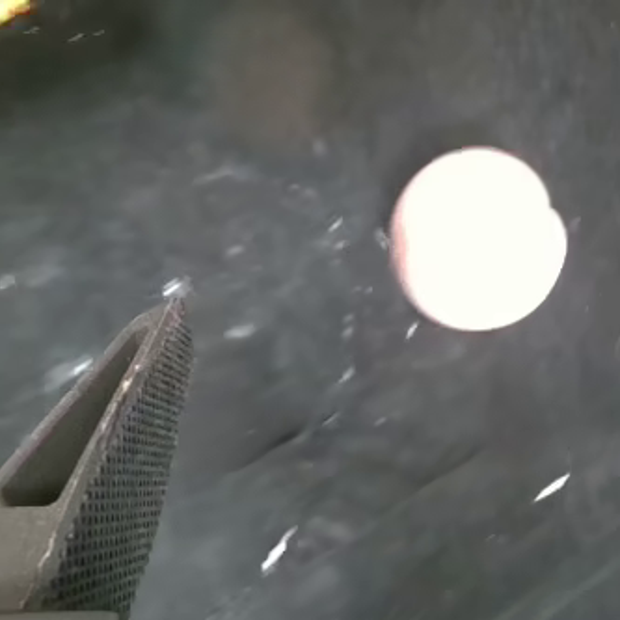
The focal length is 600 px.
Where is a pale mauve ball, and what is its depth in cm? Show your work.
Position in the image: (477, 233)
Endpoints: (435, 161), (515, 321)
Size in the image = √((515 − 435)² + (321 − 161)²) = 179 px
Real size ≈ 7.1 cm
Distance from the camera = focal length × real size ÷ size in the image = 600 × 7.1 ÷ 179 = 23.8 cm
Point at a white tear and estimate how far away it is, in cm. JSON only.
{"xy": [555, 485], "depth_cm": 31.1}
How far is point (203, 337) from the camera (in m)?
0.22
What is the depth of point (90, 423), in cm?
8.9
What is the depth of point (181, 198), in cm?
21.4
